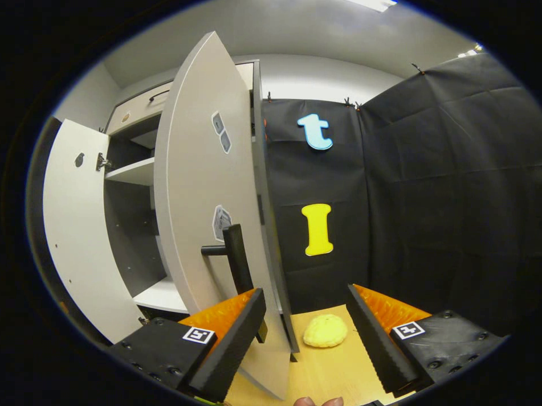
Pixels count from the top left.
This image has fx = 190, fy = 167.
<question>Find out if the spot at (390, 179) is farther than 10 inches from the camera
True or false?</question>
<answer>True.</answer>
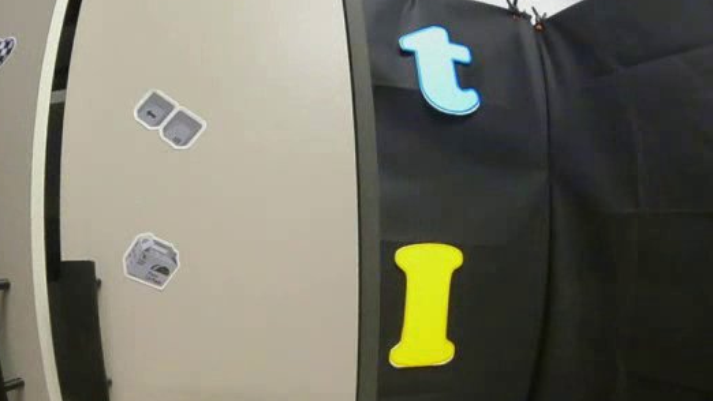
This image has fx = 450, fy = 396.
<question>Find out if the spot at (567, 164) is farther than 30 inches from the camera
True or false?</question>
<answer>True.</answer>
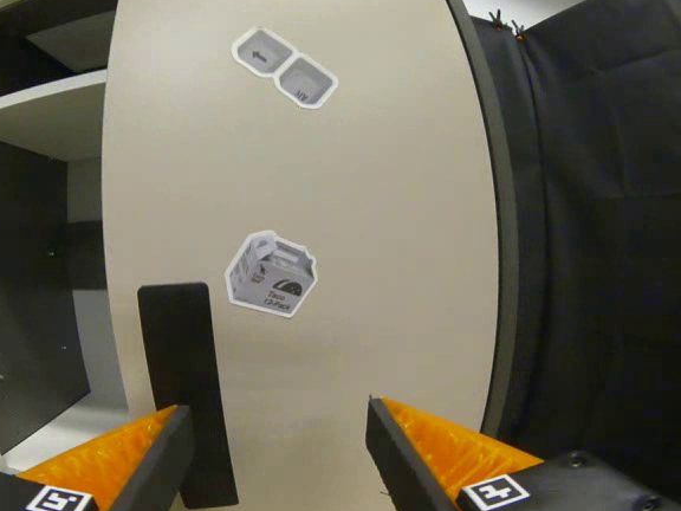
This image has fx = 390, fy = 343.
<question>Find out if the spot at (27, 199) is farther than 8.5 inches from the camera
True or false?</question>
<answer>True.</answer>
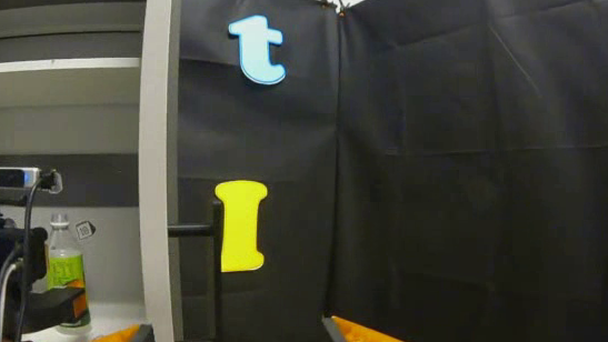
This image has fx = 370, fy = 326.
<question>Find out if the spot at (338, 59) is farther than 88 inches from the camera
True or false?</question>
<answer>False.</answer>
